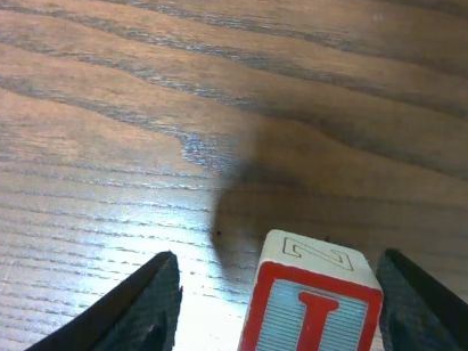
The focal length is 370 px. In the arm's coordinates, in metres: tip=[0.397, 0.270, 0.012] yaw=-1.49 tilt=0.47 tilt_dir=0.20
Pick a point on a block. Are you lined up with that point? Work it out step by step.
Block: pixel (315, 303)
Where the gripper would land: (272, 279)
Error right in the picture ≈ 0.011 m
Error up in the picture ≈ -0.002 m
Picture right, in the arm's axes = (cos(yaw), sin(yaw)) = (cos(-1.49), sin(-1.49)) = (0.081, -0.997)
Picture up, in the arm's axes = (-sin(yaw), cos(yaw)) = (0.997, 0.081)
Move = error right × picture right + error up × picture up = 0.011 × (0.081, -0.997) + (-0.002) × (0.997, 0.081) = (-0.001, -0.011) m
Target = tip + move = (0.397, 0.270) + (-0.001, -0.011) = (0.396, 0.259) m
Length of the move = √((-0.001)² + (-0.011)²) = 0.011 m
Lined up (within 0.02 m)? 0.011 < 0.02, so yes
